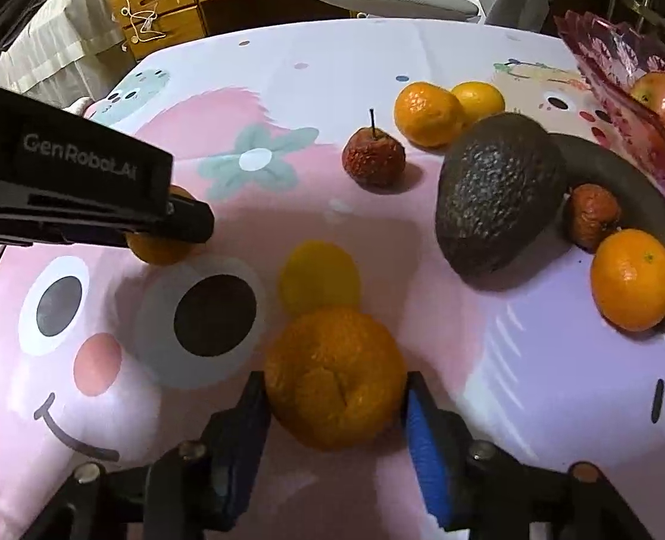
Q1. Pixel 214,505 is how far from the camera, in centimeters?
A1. 6.1 centimeters

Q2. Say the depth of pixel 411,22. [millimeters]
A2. 327 millimeters

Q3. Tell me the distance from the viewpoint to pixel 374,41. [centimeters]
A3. 30.0 centimeters

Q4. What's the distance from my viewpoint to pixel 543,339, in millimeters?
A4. 134 millimeters

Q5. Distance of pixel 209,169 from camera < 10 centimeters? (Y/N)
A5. N

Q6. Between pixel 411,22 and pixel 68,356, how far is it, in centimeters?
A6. 42.7 centimeters

